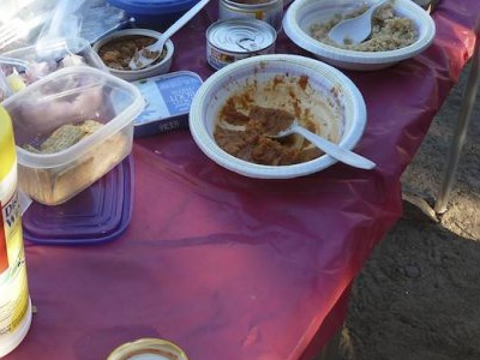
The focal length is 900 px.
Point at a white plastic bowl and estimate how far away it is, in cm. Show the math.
Location: (313, 96)
Edges: (190, 113), (364, 103)
Span in pixels = sqrt((364 - 190)^2 + (113 - 103)^2) = 174 px
Actual span ≈ 19.3 cm
Distance from the camera = focal length * actual span / span in pixels = 900 * 19.3 / 174 = 99.8 cm
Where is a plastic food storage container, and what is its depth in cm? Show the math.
Location: (77, 114)
Edges: (22, 190), (117, 78)
Span in pixels = sqrt((117 - 22)^2 + (190 - 78)^2) = 147 px
Actual span ≈ 14.2 cm
Distance from the camera = focal length * actual span / span in pixels = 900 * 14.2 / 147 = 86.9 cm
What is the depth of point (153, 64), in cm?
106.1
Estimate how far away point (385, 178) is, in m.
0.913
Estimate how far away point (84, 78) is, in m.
0.885
